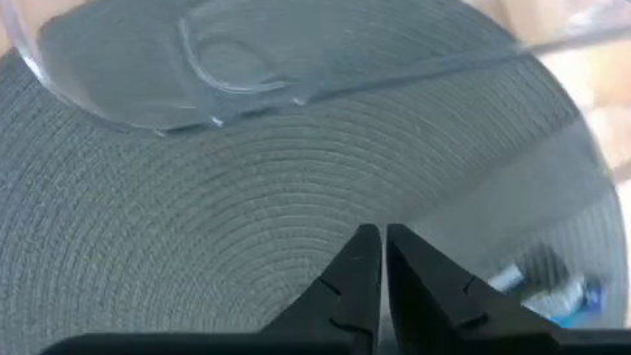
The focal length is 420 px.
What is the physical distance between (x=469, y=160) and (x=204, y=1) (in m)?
0.149

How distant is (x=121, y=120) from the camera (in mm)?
203

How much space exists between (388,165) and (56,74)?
159mm

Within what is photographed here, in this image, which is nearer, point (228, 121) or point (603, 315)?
point (228, 121)

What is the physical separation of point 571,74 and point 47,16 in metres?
0.253

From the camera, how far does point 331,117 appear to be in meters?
0.207

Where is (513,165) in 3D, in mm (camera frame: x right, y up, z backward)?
(104, 6, -215)

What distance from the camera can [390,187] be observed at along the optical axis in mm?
214

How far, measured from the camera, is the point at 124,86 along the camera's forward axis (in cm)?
20.1

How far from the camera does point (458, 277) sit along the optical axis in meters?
0.072

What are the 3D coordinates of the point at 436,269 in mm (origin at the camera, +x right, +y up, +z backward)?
(22, -17, -77)

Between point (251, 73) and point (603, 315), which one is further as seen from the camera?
point (603, 315)

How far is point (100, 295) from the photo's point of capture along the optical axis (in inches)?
8.47

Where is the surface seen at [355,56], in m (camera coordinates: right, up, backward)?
(0.020, 0.058, -0.203)

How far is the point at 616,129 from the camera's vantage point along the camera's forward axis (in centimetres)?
21.5

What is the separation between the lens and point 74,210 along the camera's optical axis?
208 mm

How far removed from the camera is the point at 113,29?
197mm

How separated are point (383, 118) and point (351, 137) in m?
0.018

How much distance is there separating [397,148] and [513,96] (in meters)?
0.066

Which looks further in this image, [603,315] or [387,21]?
[603,315]

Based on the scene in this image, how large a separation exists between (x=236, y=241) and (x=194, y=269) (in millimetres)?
25
